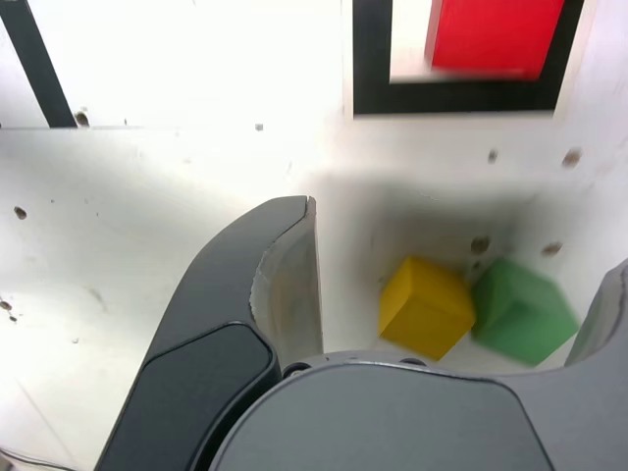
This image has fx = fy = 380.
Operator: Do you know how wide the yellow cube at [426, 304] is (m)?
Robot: Close to 0.057 m.
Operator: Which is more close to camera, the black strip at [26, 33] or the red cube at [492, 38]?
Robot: The red cube is closer.
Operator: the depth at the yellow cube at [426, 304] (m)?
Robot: Approximately 0.210 m.
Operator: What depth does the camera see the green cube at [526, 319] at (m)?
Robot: It's 0.204 m away.
